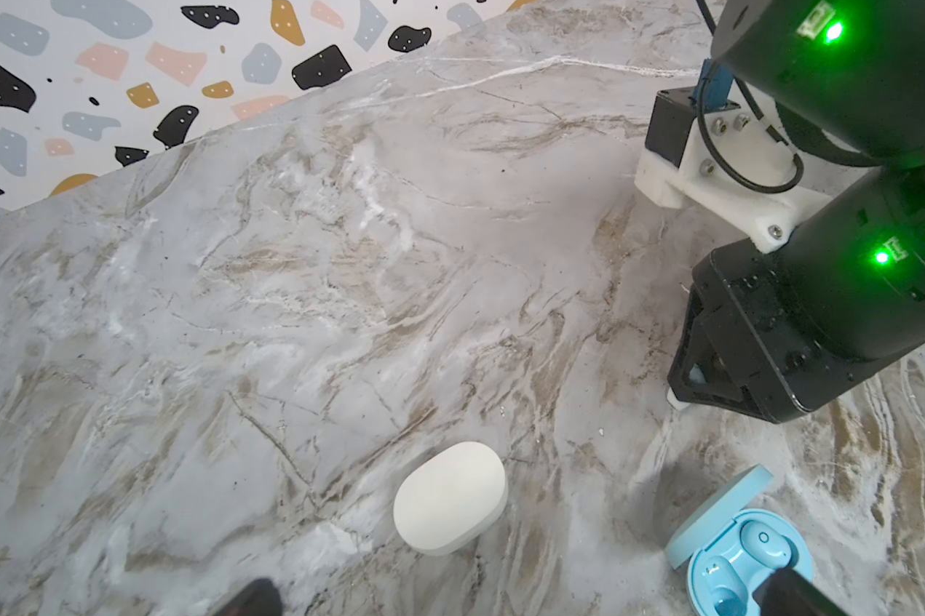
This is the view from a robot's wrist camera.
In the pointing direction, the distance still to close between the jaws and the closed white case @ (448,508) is 113mm.
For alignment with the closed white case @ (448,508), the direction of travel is left.
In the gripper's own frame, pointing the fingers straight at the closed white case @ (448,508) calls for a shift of 35mm left and 97mm down.
